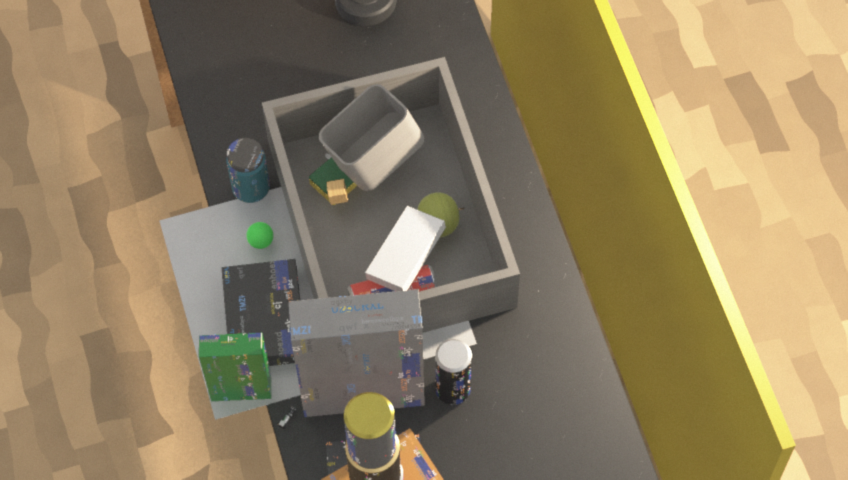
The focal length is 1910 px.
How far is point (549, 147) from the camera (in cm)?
378.0
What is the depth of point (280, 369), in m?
2.932
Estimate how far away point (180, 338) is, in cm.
374.4
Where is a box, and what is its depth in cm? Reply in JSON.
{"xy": [235, 366], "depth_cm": 279.4}
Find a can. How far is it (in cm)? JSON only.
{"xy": [370, 430], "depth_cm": 249.9}
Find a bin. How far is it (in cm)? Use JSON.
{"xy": [371, 137], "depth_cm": 305.9}
